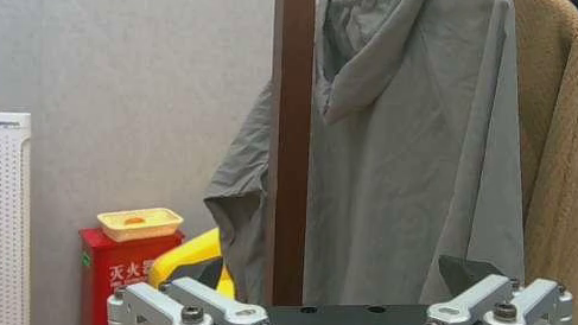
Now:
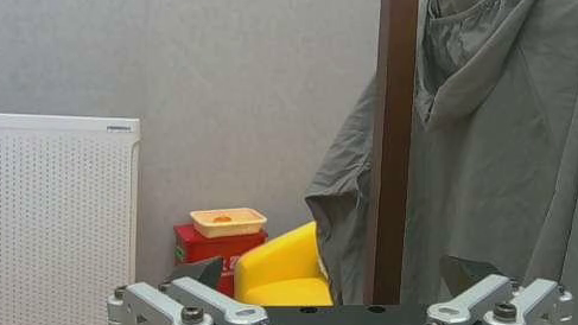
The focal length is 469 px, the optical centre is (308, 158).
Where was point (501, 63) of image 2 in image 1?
[400, 48]
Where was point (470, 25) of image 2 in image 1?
[369, 6]
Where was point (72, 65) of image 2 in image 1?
out of view
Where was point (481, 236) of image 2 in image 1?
[382, 240]
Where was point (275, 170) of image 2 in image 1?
[193, 166]
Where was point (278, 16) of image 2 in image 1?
[192, 3]
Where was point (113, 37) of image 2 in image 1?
[0, 21]
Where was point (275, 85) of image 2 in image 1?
[191, 77]
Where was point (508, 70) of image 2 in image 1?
[408, 56]
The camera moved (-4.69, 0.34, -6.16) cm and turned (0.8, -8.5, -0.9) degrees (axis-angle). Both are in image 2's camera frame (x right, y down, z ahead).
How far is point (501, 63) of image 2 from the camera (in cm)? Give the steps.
In image 1: (400, 48)
Lens distortion: small
Corrected for the turn = (400, 48) rotated by (-0.8, 8.5, 0.9) degrees = (476, 53)
Parallax in x = 476 − 501 = -25 px
Pixels from centre = 476 − 308 = 168 px
Depth = (focal length × move right − pixels from centre × move ahead) / parallax = (469 × (-4.69) − 168 × (-6.16)) / (-25) = (-2199.61 − (-1034.88)) / (-25) = -1164.73 / (-25) = 46.6 cm
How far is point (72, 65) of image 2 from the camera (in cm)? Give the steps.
In image 1: out of view, so can't triangulate
Depth ≈ 173.0 cm
